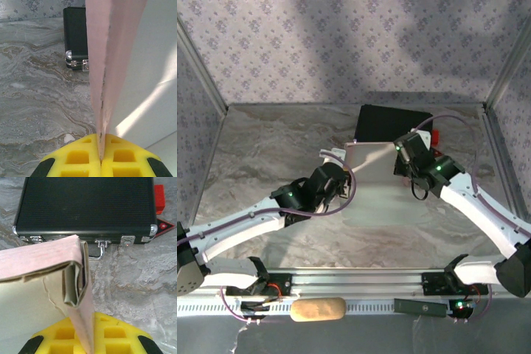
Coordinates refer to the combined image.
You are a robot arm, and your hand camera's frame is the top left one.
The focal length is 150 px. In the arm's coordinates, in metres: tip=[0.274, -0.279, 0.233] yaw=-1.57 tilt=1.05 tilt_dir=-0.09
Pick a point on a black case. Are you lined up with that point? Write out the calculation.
Black case: pixel (75, 37)
Spot straight below the gripper: (82, 171)
Error right in the image ≈ -0.041 m
Error up in the image ≈ 0.290 m
Image right, in the arm's axes = (cos(yaw), sin(yaw)) = (cos(-1.57), sin(-1.57)) = (0.001, -1.000)
Image up, in the arm's axes = (-sin(yaw), cos(yaw)) = (1.000, 0.001)
Move = error right × image right + error up × image up = -0.041 × (0.001, -1.000) + 0.290 × (1.000, 0.001) = (0.290, 0.041) m
Target = tip + move = (0.274, -0.279) + (0.290, 0.041) = (0.564, -0.238) m
Distance to move = √(0.290² + 0.041²) = 0.293 m
Lined up (within 0.02 m)? 0.293 ≥ 0.02, so no
